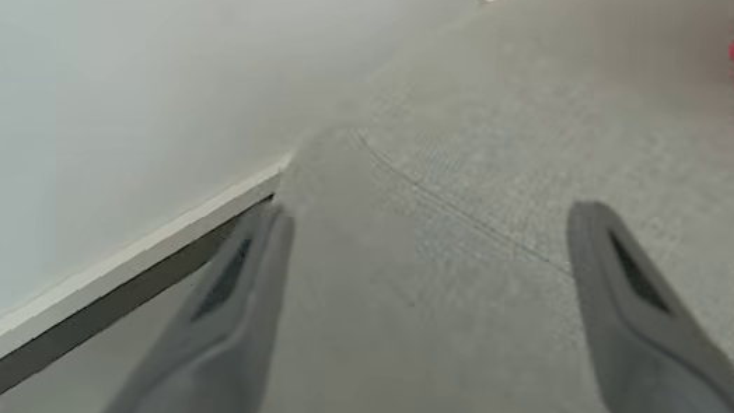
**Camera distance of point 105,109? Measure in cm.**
52.5 centimetres from the camera.

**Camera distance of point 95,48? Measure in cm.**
49.1 centimetres from the camera.

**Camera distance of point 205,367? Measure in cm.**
7.7 centimetres from the camera.

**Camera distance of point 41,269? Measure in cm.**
55.5 centimetres from the camera.

